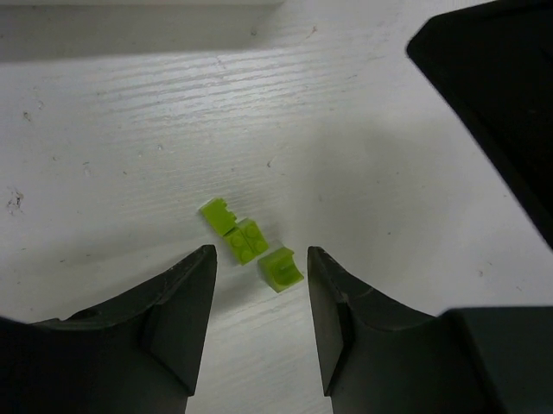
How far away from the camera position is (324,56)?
0.570ft

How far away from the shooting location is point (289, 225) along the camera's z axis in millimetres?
177

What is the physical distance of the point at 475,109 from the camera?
0.301 feet

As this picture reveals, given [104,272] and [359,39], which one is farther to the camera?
[359,39]

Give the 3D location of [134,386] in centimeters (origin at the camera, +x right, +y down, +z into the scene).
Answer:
(-2.9, 3.5, 6.7)

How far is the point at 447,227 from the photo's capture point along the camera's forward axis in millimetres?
214

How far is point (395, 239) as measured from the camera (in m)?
0.201

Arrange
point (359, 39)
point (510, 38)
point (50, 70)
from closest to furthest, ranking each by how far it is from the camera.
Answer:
point (510, 38) → point (50, 70) → point (359, 39)

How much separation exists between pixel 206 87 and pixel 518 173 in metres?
0.127

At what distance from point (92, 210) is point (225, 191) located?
5.9 centimetres

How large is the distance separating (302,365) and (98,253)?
122 mm

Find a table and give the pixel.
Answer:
(155,164)

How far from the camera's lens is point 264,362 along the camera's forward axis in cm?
18.1

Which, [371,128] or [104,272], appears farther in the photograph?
[371,128]

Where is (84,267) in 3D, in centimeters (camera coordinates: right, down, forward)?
(-8.5, 2.4, 14.6)

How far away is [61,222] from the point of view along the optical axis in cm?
14.2

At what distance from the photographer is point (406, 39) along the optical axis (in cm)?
19.0

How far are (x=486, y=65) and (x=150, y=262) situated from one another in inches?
5.77
